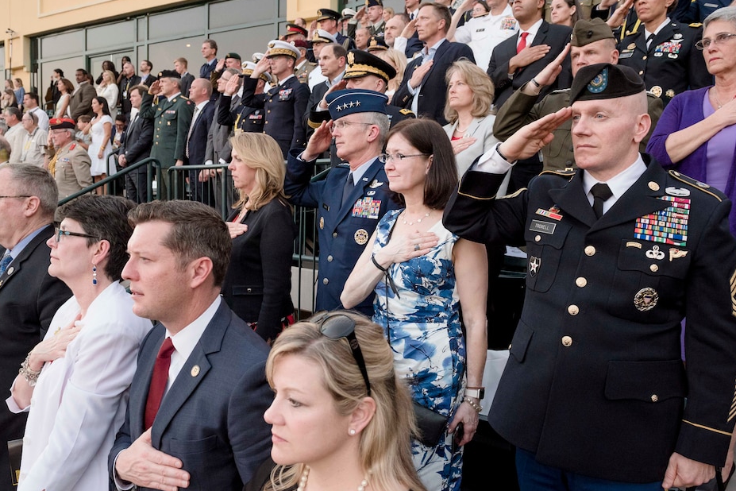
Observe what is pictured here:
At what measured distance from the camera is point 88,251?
100 inches

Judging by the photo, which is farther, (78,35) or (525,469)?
(78,35)

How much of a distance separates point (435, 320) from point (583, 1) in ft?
17.2

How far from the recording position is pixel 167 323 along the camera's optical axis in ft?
6.97

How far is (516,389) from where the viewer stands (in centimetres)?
202

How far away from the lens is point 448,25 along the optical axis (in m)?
5.56

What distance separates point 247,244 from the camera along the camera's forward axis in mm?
3375

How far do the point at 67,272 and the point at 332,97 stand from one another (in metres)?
1.67

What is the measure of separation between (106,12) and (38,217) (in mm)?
15227

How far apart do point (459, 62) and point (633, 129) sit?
8.01ft

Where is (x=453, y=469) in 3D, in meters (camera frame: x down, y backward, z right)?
(0.91, -2.51, 0.35)

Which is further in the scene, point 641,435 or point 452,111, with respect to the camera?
point 452,111

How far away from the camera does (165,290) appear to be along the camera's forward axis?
206 cm

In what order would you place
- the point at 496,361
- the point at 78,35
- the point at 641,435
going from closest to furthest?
the point at 641,435, the point at 496,361, the point at 78,35

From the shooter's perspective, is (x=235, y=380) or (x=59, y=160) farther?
(x=59, y=160)

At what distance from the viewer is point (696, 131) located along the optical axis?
2898 mm

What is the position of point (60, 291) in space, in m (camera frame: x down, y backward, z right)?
(0.22, -2.95, -1.49)

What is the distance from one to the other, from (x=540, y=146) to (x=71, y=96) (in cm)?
1316

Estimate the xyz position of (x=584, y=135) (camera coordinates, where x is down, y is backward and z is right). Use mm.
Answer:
(-337, -1914, 663)

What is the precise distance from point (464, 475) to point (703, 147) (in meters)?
1.91

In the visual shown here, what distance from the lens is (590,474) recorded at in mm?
1854

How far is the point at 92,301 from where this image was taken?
2556 millimetres

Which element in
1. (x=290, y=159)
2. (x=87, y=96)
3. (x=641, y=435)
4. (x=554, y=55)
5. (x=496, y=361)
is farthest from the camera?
(x=87, y=96)
